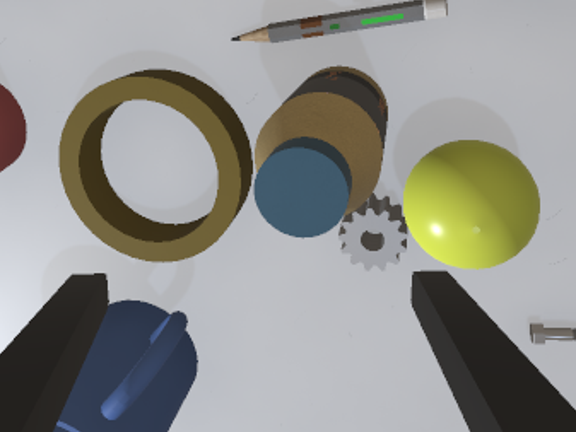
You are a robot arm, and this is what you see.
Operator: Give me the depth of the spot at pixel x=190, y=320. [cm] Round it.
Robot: The depth is 35 cm.
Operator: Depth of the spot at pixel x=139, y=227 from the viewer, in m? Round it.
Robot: The spot at pixel x=139, y=227 sits about 0.32 m away.
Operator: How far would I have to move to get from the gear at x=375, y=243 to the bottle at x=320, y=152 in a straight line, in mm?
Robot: About 129 mm, straight-line.
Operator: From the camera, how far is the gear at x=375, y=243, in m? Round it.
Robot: 0.30 m or so.
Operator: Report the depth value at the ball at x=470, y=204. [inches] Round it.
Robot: Around 9 in.
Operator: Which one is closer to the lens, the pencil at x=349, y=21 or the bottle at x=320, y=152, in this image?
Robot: The bottle is in front.
